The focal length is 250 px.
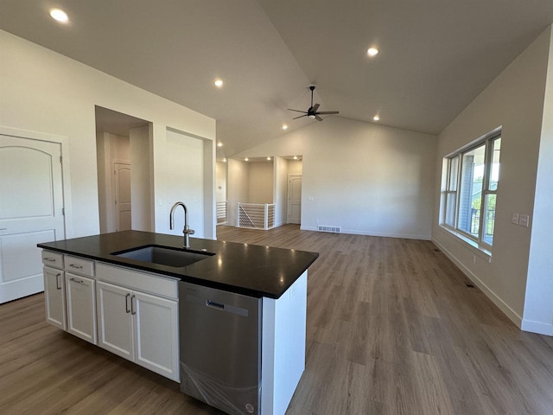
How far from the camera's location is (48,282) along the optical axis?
219cm

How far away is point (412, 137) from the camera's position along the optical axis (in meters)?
7.11

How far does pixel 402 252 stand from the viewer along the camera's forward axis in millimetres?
5664

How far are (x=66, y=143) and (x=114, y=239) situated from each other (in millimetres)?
1922

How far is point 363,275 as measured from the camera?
4.14 metres

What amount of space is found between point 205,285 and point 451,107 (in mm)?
5316

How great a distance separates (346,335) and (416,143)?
21.1 feet

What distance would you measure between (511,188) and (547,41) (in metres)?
1.41

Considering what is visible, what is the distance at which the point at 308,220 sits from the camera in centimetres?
849

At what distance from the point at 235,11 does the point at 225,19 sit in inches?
7.1

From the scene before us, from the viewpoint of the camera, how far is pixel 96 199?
381 centimetres

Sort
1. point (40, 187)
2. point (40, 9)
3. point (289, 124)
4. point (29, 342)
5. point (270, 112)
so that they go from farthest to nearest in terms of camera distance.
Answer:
point (289, 124) → point (270, 112) → point (40, 187) → point (40, 9) → point (29, 342)

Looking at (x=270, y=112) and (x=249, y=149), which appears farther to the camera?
(x=249, y=149)

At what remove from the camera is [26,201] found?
3.08 metres

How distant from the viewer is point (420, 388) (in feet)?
5.81

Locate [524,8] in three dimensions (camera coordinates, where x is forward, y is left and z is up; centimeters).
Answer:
(213, -209, 167)

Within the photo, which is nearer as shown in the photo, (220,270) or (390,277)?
(220,270)

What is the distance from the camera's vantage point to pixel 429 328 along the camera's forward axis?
2.55m

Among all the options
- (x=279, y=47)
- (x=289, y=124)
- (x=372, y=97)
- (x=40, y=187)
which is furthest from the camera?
(x=289, y=124)

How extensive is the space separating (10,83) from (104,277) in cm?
279

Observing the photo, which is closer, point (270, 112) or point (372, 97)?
point (372, 97)

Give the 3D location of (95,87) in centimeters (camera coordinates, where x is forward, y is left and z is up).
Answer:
(367, 263, 174)

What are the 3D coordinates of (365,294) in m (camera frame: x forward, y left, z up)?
(3.38, -1.19, -1.16)
